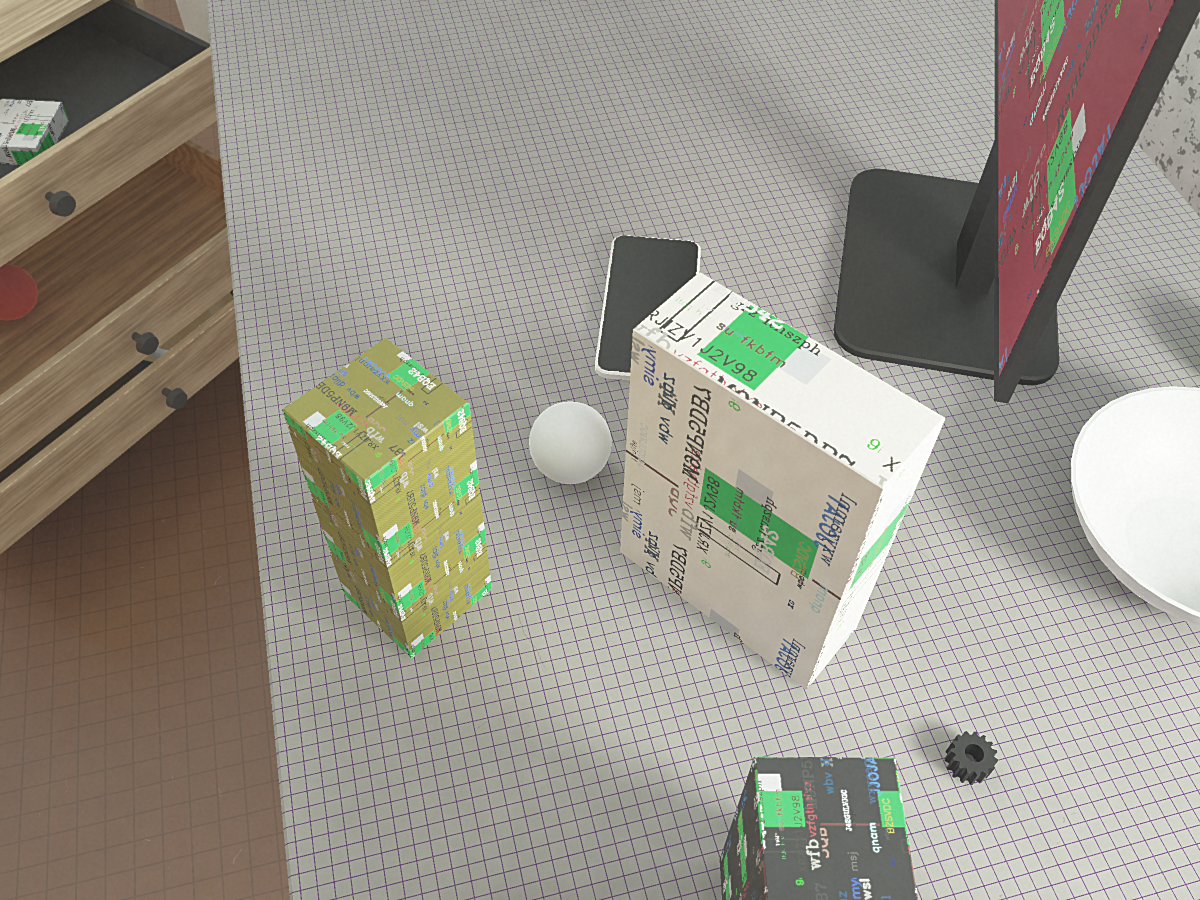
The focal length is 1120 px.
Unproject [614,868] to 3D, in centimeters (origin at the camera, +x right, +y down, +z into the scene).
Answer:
(0.8, 23.5, 62.9)

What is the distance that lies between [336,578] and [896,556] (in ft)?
1.224

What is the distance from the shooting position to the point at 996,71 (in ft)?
2.722

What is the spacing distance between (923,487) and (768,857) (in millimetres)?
375

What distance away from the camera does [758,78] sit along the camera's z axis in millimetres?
1070

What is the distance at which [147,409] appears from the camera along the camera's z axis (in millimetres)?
1411

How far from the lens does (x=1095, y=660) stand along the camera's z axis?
0.711 m

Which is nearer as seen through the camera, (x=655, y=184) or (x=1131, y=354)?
(x=1131, y=354)

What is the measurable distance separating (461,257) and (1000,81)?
43.0 cm

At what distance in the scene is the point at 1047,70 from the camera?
66.0 cm

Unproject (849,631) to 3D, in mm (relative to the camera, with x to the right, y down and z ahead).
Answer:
(156, 114, 704)

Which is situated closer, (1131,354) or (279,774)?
(279,774)

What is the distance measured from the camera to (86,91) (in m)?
1.383

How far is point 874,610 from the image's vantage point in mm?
729

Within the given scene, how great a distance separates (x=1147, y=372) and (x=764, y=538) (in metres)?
0.419

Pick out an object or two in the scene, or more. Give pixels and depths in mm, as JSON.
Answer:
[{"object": "monitor", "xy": [1044, 197], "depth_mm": 612}, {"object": "gear", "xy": [977, 752], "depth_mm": 665}]

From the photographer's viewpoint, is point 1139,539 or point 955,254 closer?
point 1139,539

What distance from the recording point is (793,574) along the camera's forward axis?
620 mm
